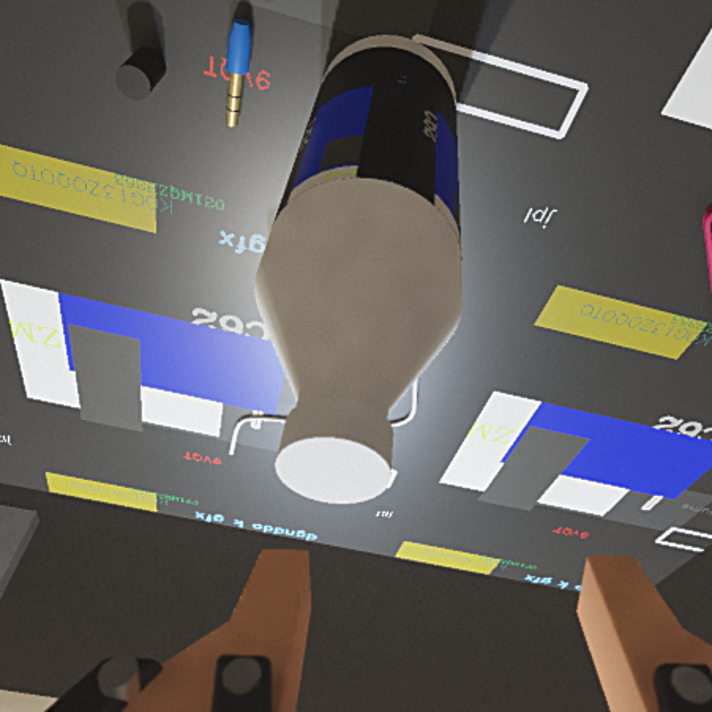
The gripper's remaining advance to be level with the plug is 246 millimeters.
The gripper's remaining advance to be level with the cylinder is 236 millimeters.
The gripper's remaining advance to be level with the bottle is 96 millimeters.
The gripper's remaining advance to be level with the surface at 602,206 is 273 millimeters.
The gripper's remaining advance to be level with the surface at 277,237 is 113 millimeters.
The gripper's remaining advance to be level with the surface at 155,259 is 305 millimeters.
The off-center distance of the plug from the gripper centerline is 83 millimeters left.
